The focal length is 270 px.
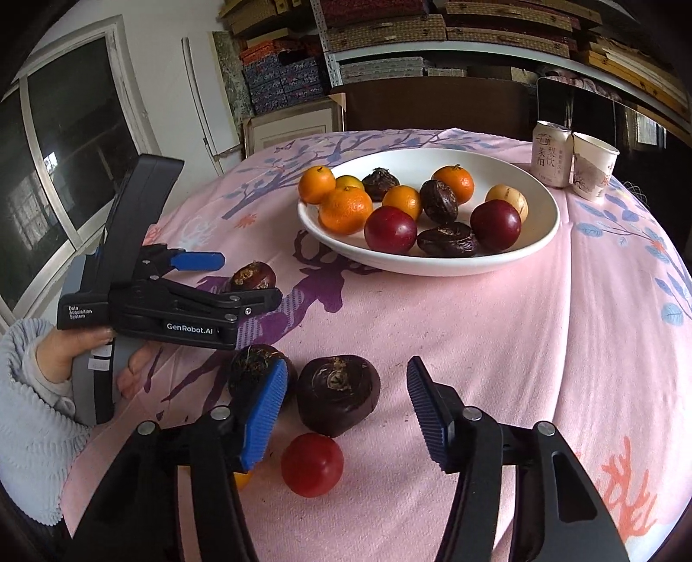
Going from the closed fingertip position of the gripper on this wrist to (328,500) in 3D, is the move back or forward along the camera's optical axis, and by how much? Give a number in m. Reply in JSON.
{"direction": "back", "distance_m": 0.031}

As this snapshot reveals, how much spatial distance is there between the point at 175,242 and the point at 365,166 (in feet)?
0.963

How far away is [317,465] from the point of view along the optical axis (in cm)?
9.5

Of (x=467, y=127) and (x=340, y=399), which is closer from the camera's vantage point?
(x=340, y=399)

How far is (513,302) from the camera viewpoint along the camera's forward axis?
0.525 feet

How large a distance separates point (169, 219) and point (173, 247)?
0.129 metres

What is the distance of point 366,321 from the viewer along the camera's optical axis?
0.177 metres

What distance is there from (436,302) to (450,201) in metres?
0.092

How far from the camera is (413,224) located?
183mm

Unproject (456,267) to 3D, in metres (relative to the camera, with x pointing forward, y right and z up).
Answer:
(0.149, 0.065, 0.016)

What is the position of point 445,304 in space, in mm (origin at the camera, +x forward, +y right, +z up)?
(173, 67, -7)

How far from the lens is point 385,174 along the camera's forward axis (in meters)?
0.262

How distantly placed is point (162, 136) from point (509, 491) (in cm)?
158.8

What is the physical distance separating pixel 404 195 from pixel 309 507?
22.9 cm

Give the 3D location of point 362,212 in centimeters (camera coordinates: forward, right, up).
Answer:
(21.5, 1.2, 6.9)

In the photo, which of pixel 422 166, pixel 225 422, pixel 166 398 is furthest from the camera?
pixel 422 166

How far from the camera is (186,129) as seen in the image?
1017mm

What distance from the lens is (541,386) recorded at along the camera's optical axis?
11.4 centimetres

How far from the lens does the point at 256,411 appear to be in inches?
3.08

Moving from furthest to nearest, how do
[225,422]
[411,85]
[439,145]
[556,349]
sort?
[411,85], [439,145], [556,349], [225,422]

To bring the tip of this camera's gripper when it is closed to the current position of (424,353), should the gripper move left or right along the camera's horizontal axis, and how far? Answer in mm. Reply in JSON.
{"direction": "right", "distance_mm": 44}

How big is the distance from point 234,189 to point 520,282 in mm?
471

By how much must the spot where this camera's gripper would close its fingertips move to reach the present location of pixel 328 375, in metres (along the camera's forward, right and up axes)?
(0.003, -0.011, -0.005)

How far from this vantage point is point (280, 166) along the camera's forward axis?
0.485 meters

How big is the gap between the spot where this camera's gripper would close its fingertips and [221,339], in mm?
76

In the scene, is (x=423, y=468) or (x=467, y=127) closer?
(x=423, y=468)

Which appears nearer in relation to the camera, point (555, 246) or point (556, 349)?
point (556, 349)
